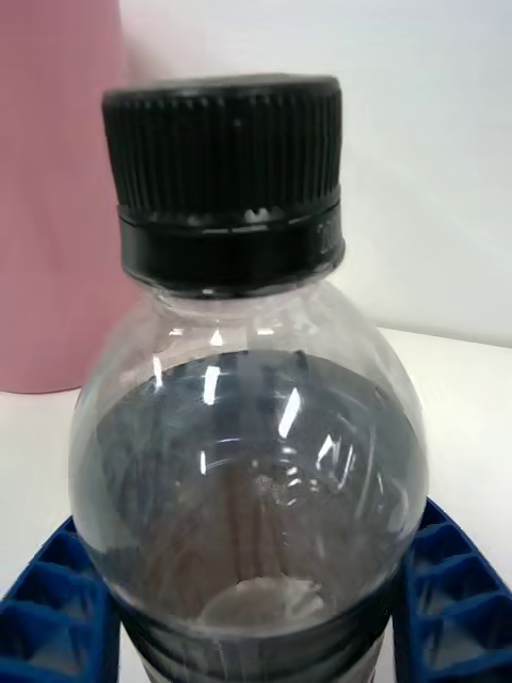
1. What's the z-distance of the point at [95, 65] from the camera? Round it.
21 cm
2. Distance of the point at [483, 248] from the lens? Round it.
29 cm
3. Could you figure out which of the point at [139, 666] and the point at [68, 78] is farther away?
the point at [68, 78]
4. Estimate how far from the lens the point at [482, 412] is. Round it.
26 cm
